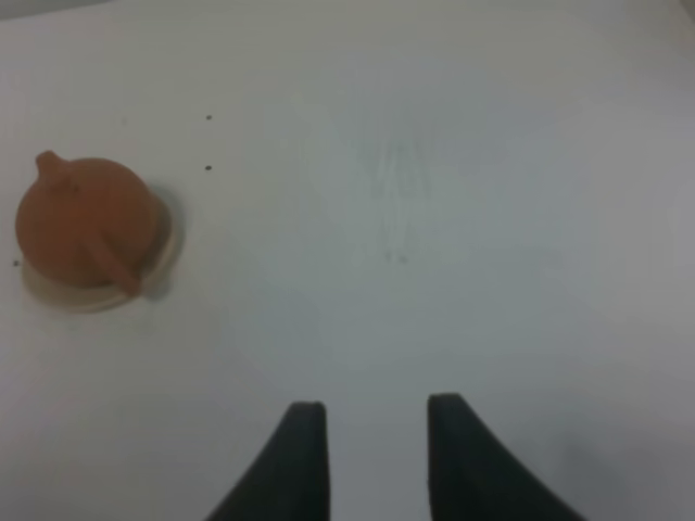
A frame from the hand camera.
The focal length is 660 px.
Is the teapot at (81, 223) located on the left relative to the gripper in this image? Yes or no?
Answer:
Yes
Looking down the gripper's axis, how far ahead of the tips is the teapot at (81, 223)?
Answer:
Still 321 mm.
